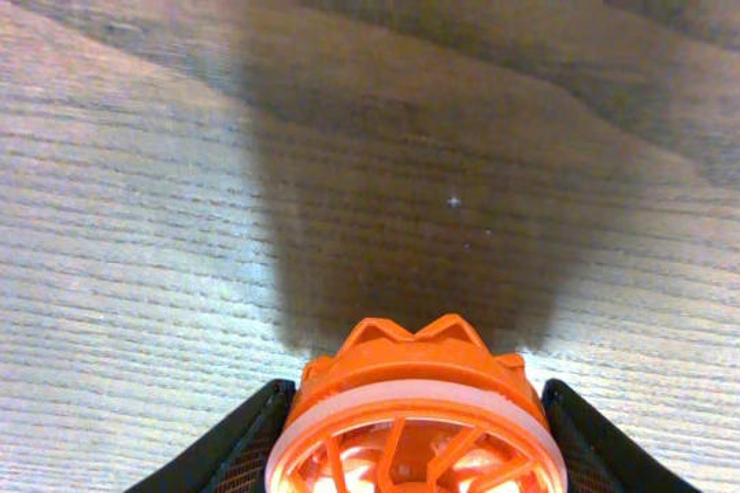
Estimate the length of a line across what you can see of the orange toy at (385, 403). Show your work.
Physical size ≈ 4.4 cm
Endpoints: (293, 403), (539, 403)
Size in pixels = 539 − 293 = 246 px
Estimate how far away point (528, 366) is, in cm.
11.0
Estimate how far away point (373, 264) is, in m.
0.098
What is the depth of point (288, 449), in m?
0.075
